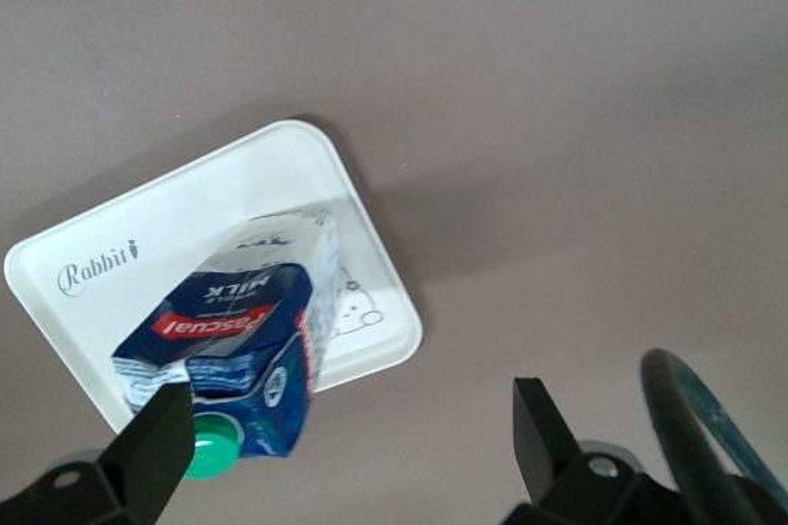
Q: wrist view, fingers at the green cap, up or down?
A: down
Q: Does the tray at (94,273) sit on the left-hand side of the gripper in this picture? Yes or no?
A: yes
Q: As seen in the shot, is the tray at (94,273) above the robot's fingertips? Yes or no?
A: yes
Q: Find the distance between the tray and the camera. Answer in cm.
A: 44.4 centimetres
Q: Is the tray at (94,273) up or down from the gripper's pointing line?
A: down
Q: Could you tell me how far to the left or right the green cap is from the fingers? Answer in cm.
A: left: 6.1 centimetres
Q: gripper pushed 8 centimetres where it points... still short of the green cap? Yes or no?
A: no
